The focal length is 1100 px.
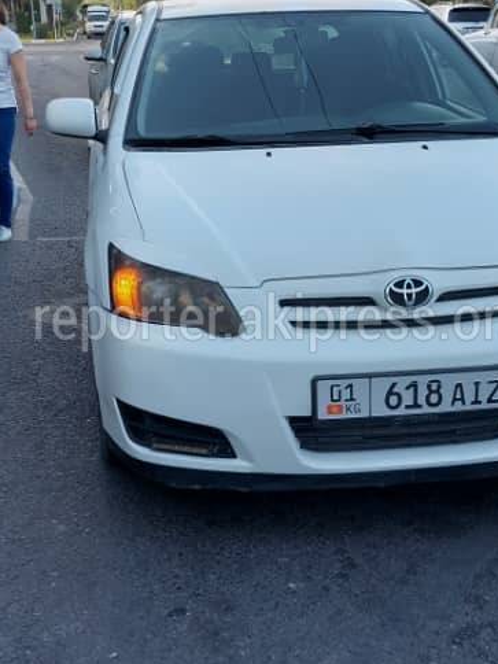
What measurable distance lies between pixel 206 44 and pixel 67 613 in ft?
8.04

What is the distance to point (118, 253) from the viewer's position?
128 inches

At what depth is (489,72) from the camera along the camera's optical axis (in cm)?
438

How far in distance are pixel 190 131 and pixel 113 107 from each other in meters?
0.59

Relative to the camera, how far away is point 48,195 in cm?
986

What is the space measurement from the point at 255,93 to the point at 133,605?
206 cm

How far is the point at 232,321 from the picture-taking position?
117 inches

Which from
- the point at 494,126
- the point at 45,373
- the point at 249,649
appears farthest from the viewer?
the point at 45,373

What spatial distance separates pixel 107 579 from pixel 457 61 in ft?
8.57

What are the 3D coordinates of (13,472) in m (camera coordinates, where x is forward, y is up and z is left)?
(3.83, -0.49, 0.82)

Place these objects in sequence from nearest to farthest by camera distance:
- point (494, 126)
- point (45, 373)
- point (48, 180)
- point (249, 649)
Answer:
point (249, 649) → point (494, 126) → point (45, 373) → point (48, 180)

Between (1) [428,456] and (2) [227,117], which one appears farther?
(2) [227,117]

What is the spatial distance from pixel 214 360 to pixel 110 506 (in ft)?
2.71

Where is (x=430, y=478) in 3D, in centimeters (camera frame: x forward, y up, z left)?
(303, -40, -50)

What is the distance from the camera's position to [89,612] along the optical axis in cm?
292

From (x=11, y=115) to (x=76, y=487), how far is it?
417 centimetres

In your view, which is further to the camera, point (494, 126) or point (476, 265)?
point (494, 126)

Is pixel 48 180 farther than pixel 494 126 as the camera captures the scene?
Yes

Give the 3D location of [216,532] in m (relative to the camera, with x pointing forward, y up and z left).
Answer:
(3.32, -0.61, 0.10)

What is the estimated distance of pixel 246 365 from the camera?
2.93 meters

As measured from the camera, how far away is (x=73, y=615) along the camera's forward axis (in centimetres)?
291

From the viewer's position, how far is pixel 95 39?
7216cm

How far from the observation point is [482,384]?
2968 millimetres
